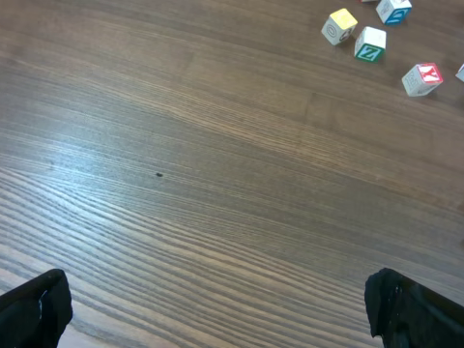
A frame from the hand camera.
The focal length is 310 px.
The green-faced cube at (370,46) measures 38 mm across.
